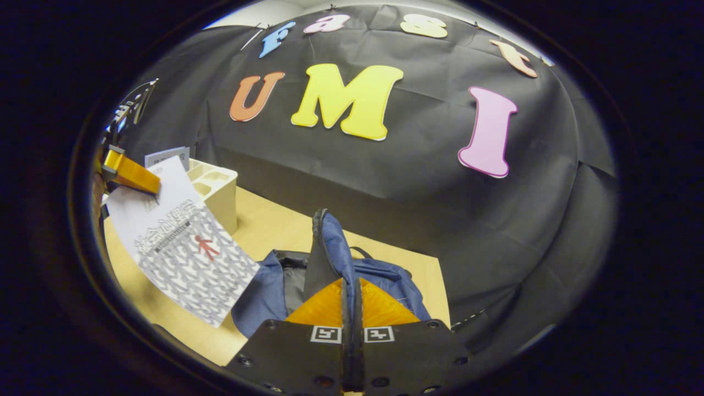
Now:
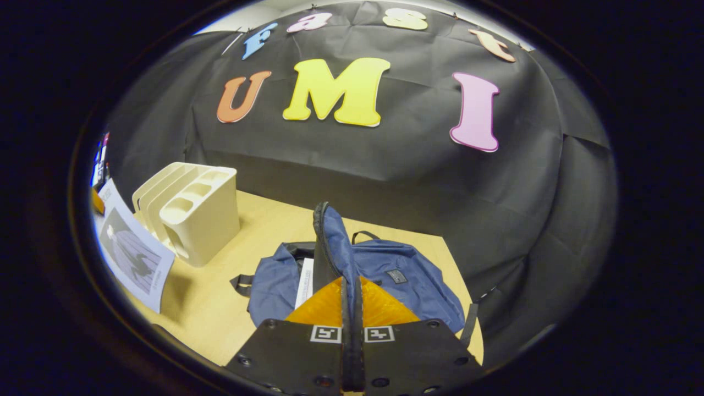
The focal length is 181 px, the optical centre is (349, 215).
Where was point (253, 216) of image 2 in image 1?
[251, 218]
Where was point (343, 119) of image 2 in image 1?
[349, 129]
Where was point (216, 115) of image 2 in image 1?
[229, 112]
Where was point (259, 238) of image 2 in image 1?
[254, 240]
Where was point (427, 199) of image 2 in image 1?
[426, 220]
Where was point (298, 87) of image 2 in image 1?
[308, 92]
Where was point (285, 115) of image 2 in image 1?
[293, 120]
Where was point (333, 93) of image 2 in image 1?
[342, 101]
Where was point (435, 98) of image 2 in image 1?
[448, 114]
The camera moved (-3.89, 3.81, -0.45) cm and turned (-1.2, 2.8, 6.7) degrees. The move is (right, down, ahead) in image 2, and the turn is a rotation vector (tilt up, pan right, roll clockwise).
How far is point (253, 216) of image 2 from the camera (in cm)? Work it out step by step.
Match in image 1: (251, 218)
Lens distortion: too large to triangulate
Depth ≈ 54.0 cm
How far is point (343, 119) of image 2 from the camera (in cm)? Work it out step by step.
Match in image 1: (349, 129)
Lens distortion: too large to triangulate
Depth ≈ 49.1 cm
